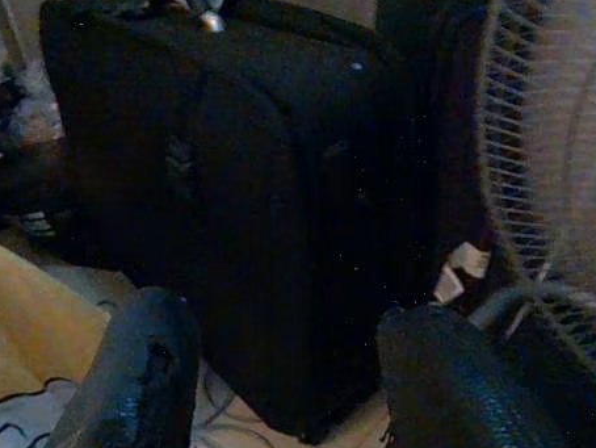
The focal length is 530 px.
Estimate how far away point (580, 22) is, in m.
0.285
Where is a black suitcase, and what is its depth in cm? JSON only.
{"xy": [244, 178], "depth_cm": 57.8}
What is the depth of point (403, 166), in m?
0.638
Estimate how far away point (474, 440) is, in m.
0.065
